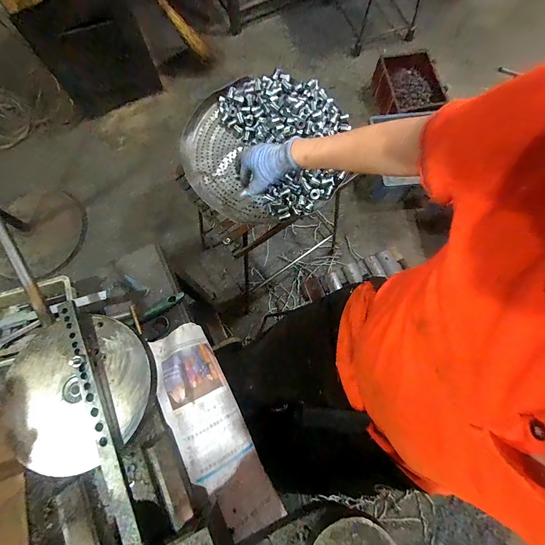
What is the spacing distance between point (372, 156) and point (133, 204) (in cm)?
125.6

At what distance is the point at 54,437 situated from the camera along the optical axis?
1.152 ft

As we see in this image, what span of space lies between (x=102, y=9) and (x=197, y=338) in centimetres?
157.6

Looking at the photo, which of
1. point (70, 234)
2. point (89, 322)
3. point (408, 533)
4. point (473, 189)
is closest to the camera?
point (473, 189)

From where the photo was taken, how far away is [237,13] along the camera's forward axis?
178.4 cm

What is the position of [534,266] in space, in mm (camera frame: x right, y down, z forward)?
(161, -4, 184)

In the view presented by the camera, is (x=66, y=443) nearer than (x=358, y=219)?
Yes

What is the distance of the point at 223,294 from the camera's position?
1.260m

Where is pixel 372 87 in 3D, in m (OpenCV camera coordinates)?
(0.519, -0.963, 1.542)

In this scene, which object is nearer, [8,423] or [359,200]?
[8,423]

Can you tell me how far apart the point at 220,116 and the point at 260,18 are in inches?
63.15

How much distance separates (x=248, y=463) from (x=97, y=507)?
214mm

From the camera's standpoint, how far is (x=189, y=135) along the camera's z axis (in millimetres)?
701

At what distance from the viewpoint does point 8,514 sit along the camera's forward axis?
0.425 metres

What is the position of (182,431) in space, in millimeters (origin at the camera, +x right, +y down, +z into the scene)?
(-139, 245, 447)

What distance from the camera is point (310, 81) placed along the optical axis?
69.0 cm

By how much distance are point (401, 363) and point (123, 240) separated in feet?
4.353

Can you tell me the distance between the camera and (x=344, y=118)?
695 mm

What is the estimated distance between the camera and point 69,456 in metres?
0.343

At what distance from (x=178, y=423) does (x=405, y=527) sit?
110.0cm

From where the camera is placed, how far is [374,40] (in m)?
1.714

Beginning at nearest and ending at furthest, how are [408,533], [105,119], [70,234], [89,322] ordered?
[89,322], [408,533], [70,234], [105,119]
